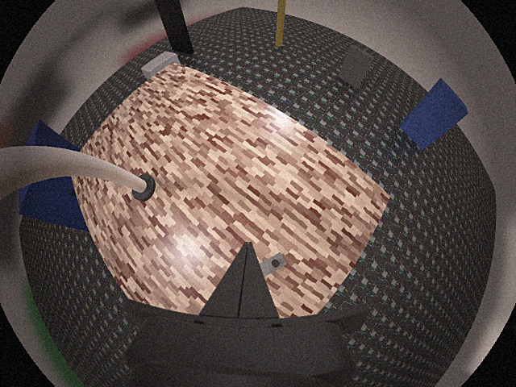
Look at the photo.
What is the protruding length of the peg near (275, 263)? Around 0.024 m.
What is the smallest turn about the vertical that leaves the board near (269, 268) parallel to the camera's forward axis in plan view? Around 63°.
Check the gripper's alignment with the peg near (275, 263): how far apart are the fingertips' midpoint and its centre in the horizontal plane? Around 0.069 m.
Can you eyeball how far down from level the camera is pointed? Around 74°.
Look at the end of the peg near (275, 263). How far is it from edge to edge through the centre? Around 0.018 m.
